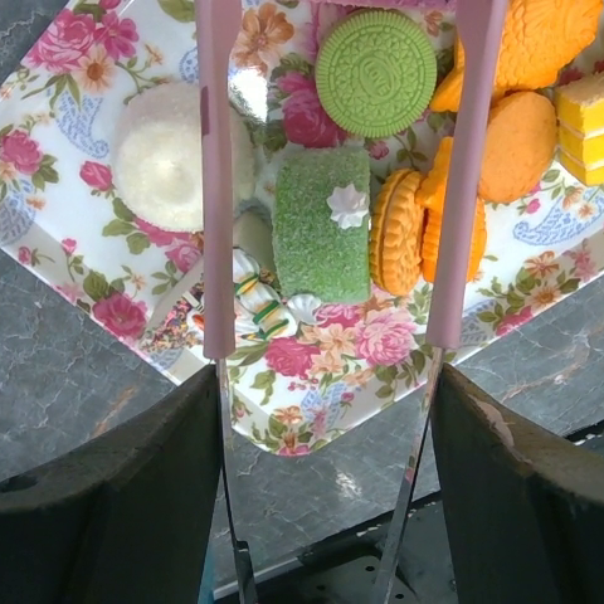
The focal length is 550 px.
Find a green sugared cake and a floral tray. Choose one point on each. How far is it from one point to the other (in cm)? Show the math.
Green sugared cake: at (321, 223), depth ≈ 18.8 cm
Floral tray: at (32, 164), depth ≈ 22.3 cm
Gap in the image plane ≈ 12.4 cm
Depth gap = 22.3 − 18.8 = 3.5 cm
Total distance = √(gap in the image plane² + depth gap²) = √(12.4² + 3.5²) = 12.9 cm
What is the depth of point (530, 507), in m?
0.07
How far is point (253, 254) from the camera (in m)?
0.22
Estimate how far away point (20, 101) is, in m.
0.20
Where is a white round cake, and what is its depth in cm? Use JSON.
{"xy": [164, 155], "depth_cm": 19.2}
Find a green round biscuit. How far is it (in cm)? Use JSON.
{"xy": [374, 72], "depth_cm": 19.6}
